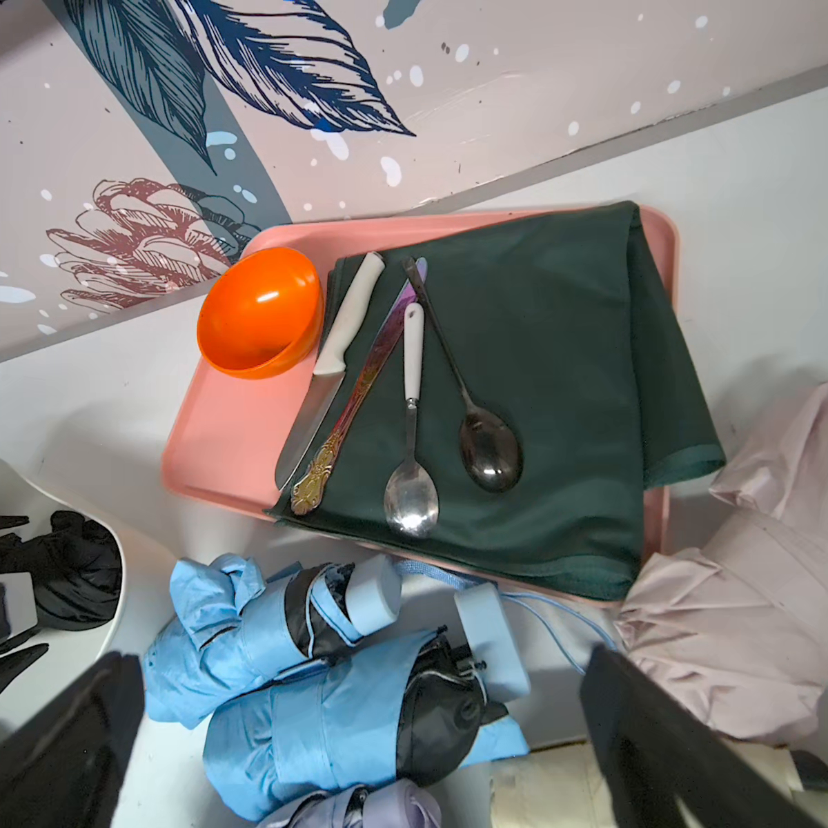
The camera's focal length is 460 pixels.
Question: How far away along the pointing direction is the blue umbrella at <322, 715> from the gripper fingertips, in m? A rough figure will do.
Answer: 0.09

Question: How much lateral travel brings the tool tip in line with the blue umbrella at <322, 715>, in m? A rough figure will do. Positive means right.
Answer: -0.02

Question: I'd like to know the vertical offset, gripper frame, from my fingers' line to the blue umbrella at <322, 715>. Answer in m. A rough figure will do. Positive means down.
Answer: 0.16

